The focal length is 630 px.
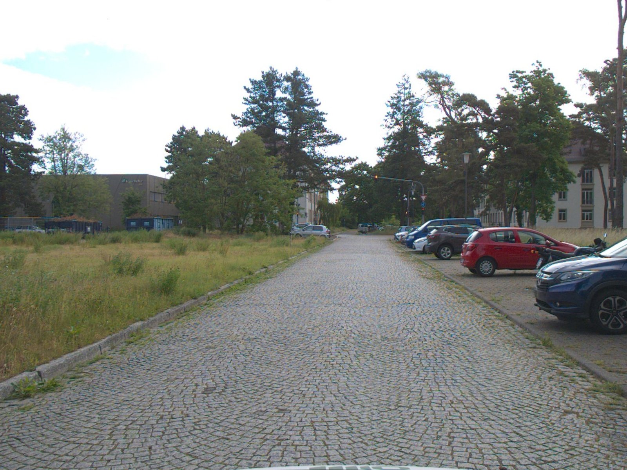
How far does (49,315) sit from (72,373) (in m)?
1.91

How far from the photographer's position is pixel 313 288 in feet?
49.9

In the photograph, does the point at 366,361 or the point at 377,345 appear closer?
the point at 366,361

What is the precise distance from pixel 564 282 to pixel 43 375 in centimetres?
722

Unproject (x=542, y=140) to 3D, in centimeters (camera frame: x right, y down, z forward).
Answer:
(2524, -989, 6903)

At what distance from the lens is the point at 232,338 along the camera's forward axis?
28.7 ft

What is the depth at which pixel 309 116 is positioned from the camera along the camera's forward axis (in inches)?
3112

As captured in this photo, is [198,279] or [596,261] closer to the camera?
[596,261]

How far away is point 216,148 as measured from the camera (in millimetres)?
60938

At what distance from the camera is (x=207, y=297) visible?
13912 mm

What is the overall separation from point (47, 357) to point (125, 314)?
115 inches

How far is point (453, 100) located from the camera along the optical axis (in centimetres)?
7827

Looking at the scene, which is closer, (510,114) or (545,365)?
(545,365)

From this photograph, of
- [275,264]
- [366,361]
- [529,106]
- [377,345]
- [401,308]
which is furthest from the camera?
[529,106]

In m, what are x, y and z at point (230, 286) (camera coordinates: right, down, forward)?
(-2.14, 1.26, 16.29)

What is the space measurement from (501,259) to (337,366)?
45.0 ft

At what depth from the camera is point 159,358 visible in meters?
7.71

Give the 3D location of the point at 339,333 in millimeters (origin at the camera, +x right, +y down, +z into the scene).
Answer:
(364, 1329, 8954)

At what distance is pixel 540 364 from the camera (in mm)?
7296

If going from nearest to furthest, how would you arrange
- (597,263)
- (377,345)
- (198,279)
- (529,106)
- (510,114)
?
1. (377,345)
2. (597,263)
3. (198,279)
4. (510,114)
5. (529,106)

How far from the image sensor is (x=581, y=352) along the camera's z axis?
7.93 metres

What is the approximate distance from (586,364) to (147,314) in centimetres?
671

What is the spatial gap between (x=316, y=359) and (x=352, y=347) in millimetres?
828
